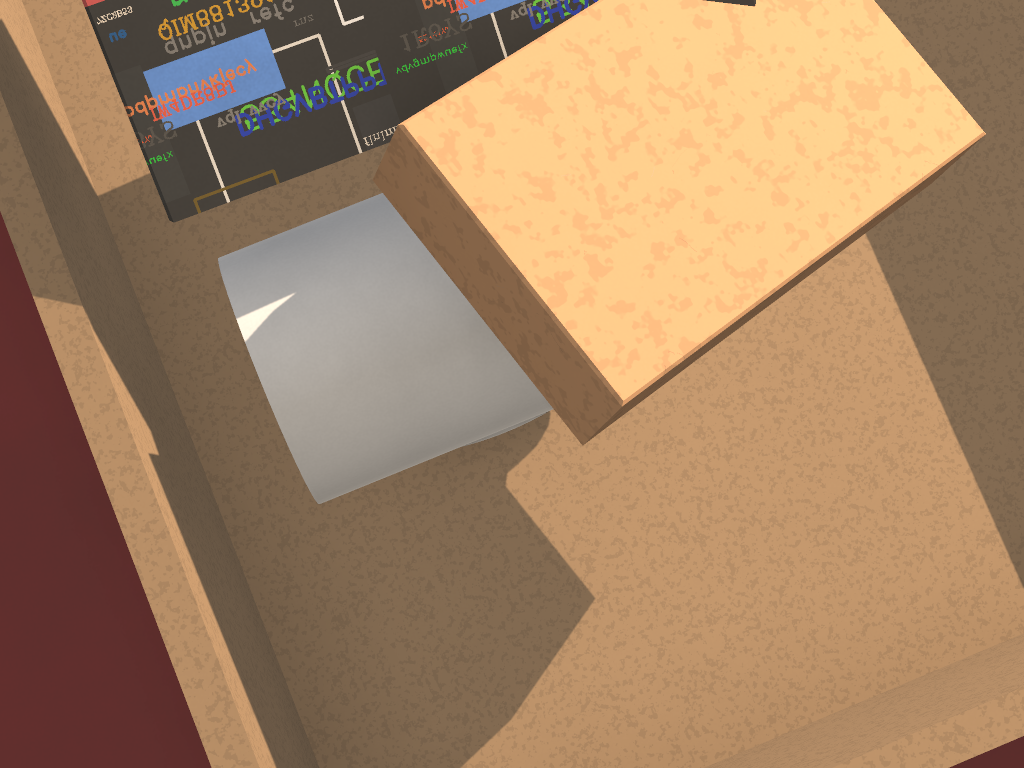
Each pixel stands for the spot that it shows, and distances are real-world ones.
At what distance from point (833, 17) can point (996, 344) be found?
0.15 m

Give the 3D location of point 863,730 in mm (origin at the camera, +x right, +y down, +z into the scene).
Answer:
(92, 90, 483)

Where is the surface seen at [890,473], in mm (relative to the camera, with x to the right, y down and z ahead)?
(115, 27, 564)

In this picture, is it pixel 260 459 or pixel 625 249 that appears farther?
pixel 260 459

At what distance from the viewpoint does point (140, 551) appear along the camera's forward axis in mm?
443

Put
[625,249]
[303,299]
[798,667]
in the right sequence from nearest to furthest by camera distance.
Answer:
[625,249], [303,299], [798,667]

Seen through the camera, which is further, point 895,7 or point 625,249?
point 895,7

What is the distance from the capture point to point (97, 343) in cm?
45.1

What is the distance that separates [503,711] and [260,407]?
4.65 inches

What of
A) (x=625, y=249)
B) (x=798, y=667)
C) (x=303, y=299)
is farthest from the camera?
(x=798, y=667)

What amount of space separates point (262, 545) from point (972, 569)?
0.706 ft

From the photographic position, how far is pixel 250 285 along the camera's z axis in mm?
472

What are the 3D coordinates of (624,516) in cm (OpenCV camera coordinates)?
(3.4, 4.0, 56.2)

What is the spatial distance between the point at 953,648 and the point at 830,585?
0.04 m

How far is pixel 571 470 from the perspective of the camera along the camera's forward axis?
1.849ft

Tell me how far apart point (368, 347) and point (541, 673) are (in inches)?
5.47

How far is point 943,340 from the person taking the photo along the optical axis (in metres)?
0.57

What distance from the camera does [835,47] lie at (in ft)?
1.52

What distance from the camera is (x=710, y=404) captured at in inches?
22.32

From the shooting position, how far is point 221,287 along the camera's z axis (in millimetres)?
571

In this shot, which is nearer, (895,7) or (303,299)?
(303,299)

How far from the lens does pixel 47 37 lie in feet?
1.91

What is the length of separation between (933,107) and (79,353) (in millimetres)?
221
